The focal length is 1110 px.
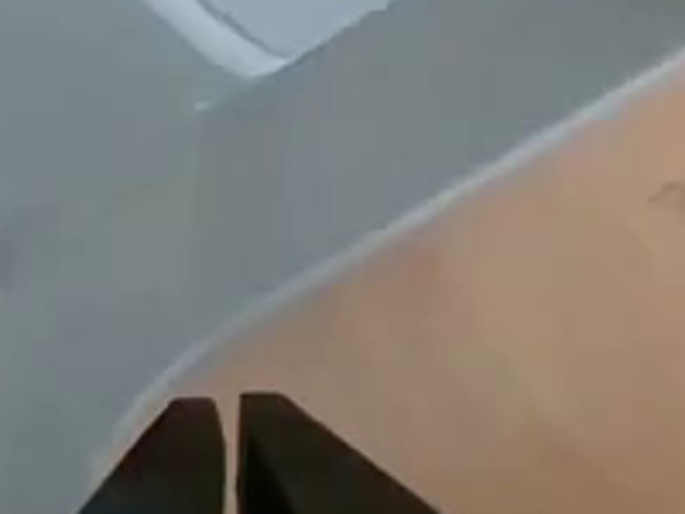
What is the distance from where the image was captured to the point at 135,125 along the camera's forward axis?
5.59 inches

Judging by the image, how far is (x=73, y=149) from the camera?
0.462 ft

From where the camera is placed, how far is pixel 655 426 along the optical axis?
17.9 centimetres

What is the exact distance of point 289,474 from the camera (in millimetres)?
87

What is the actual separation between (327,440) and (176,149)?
2.35 inches

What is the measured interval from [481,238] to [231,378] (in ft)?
0.132

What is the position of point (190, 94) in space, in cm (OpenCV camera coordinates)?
(-2.0, -2.1, 14.3)

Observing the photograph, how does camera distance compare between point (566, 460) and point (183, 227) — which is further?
point (566, 460)

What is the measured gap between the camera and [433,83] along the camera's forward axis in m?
0.136

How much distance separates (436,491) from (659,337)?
1.55 inches

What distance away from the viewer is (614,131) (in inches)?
6.44

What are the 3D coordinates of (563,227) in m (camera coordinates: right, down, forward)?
(0.030, -0.004, 0.166)

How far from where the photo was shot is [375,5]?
0.146m

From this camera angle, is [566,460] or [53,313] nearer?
[53,313]

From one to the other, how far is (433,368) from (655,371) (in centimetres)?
3.4

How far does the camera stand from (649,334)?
17.4cm

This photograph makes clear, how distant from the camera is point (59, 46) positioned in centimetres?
13.7

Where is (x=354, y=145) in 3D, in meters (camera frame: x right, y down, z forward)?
(0.001, -0.013, 0.135)

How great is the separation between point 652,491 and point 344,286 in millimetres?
60

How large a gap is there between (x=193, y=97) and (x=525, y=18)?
0.041 meters
